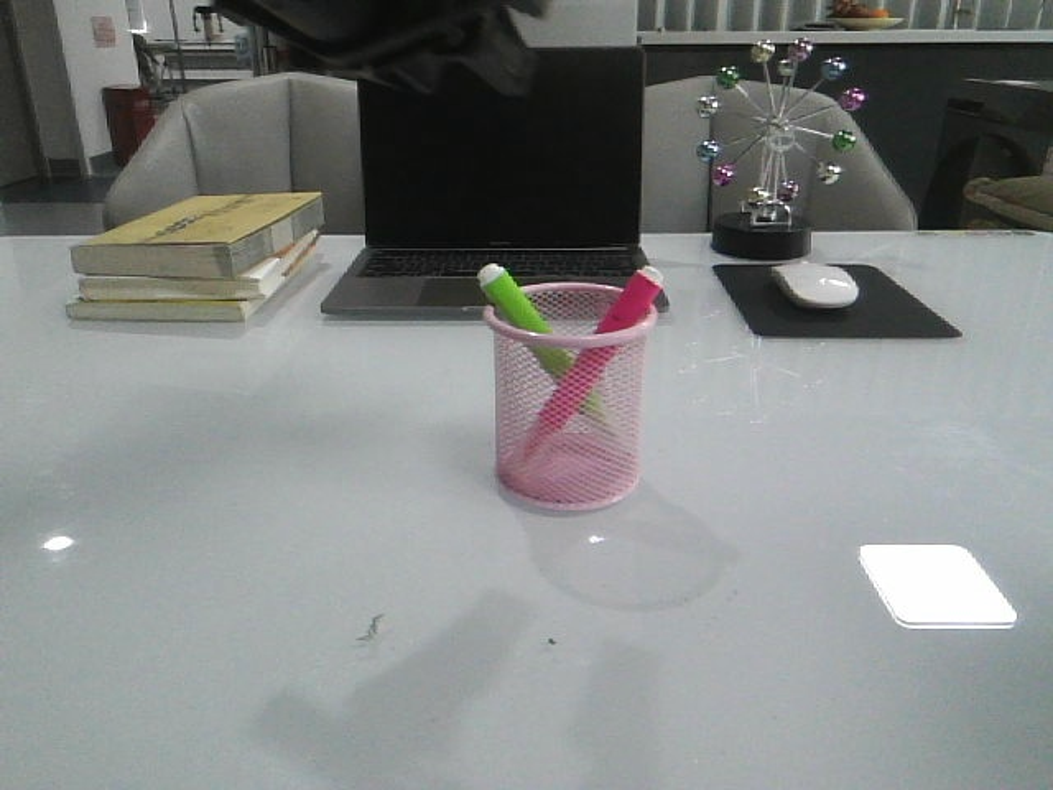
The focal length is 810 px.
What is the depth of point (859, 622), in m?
0.347
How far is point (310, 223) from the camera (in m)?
0.830
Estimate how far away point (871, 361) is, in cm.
61.6
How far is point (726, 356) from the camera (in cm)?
62.3
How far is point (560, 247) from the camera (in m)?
0.882
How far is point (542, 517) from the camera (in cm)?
42.1
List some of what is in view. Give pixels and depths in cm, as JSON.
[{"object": "pink highlighter pen", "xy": [622, 311], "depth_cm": 41.4}, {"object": "middle white book", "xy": [104, 288], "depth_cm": 69.7}, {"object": "pink mesh pen holder", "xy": [571, 412], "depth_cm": 40.1}, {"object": "ferris wheel desk toy", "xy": [769, 107], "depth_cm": 112.3}, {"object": "grey laptop computer", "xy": [528, 165], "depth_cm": 86.6}]
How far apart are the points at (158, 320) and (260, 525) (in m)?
0.355
